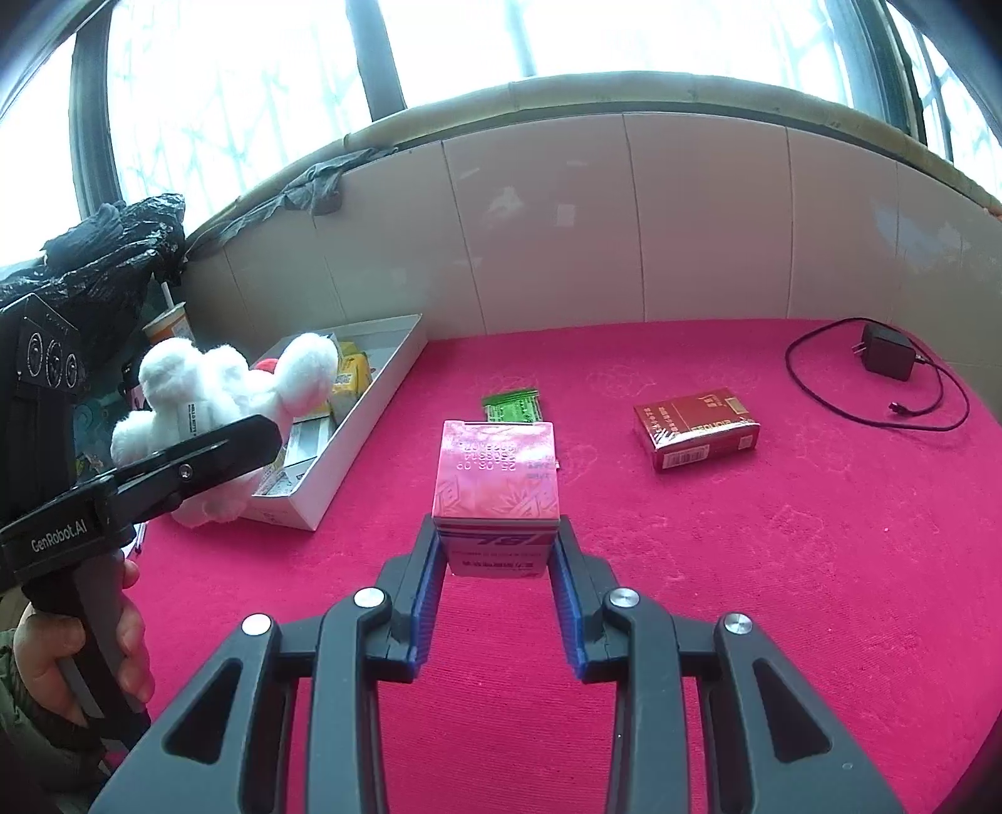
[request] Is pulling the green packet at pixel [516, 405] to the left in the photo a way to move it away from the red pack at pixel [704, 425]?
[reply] Yes
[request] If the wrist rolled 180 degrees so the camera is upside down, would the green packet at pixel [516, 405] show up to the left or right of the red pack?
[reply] Right
